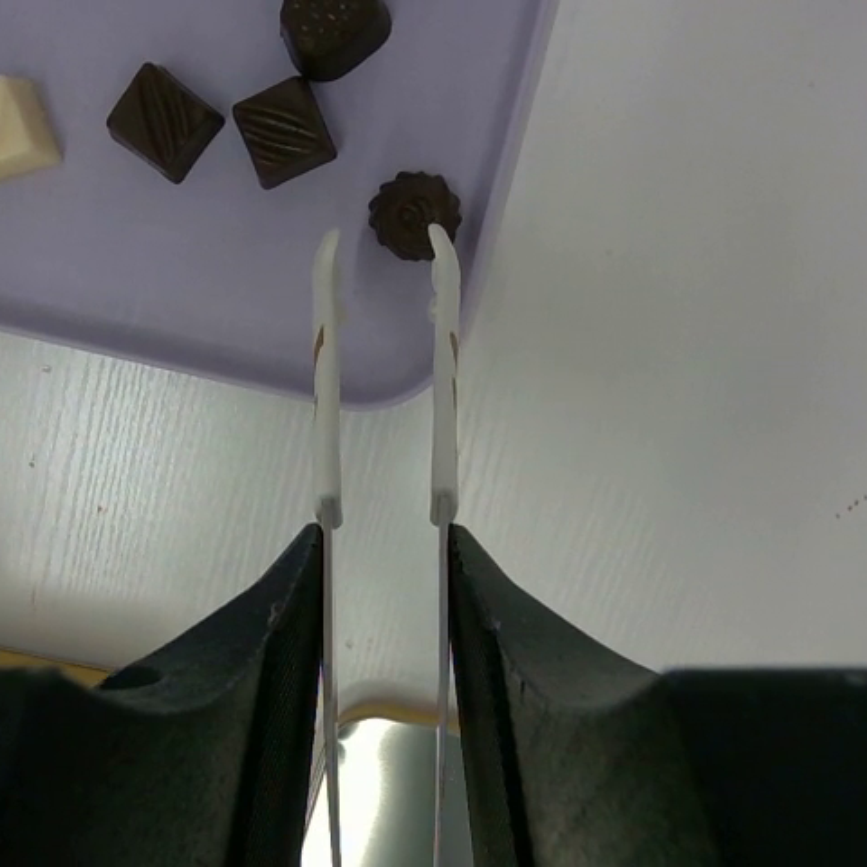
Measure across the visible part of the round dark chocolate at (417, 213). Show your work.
Actual size ≈ 2.7 cm
Edge pixels: (381, 244), (447, 188)
Size in pixels = √((447 − 381)² + (244 − 188)²) = 87 px
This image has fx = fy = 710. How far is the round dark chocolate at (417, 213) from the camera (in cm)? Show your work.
Depth = focal length × actual size ÷ size in pixels = 710 × 2.7 ÷ 87 = 22.0 cm
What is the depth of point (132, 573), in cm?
26.3
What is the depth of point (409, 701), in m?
0.279
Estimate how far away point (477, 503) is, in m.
0.262
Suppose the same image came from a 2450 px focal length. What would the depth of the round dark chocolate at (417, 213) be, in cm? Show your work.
Depth = focal length × actual size ÷ size in pixels = 2450 × 2.7 ÷ 87 = 76.0 cm
